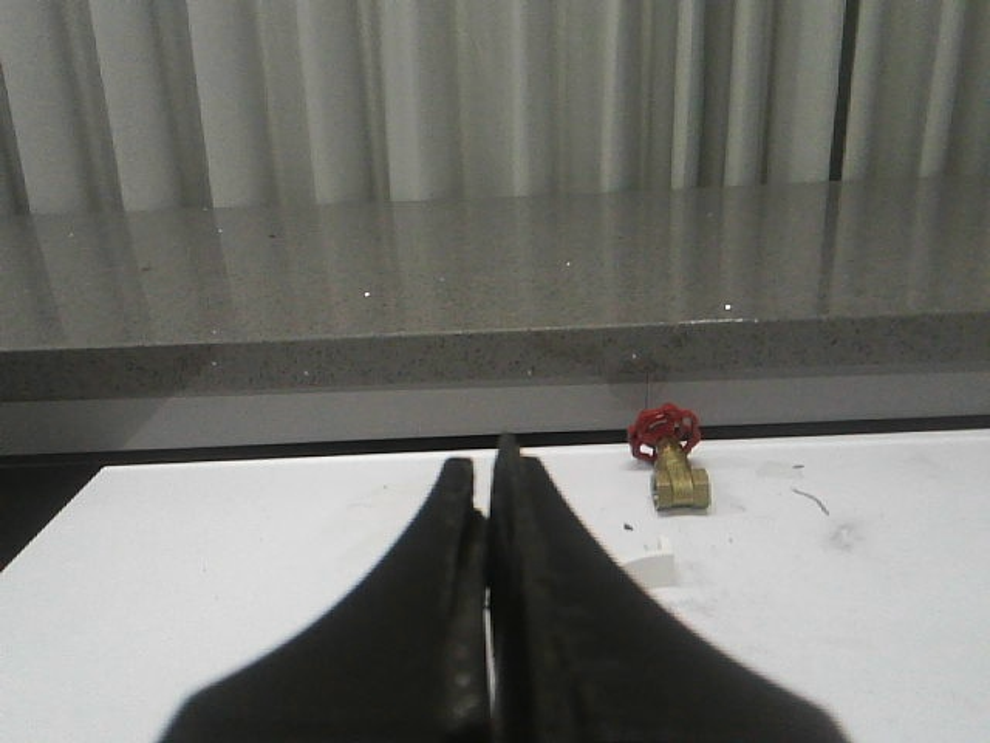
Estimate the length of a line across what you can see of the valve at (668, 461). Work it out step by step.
True size ≈ 7.2 cm
Edge pixels: (659, 407), (676, 507)
Size in the image = √((676 - 659)² + (507 - 407)²) = 101 px
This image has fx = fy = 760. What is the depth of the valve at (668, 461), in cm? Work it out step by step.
Depth = focal length · true size / size in the image = 760 · 7.2 / 101 = 54.2 cm
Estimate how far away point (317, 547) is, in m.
0.473
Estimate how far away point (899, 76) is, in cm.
113.0
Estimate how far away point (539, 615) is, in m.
0.077
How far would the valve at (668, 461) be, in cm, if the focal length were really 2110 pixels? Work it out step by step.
Depth = focal length · true size / size in the image = 2110 · 7.2 / 101 = 150.4 cm
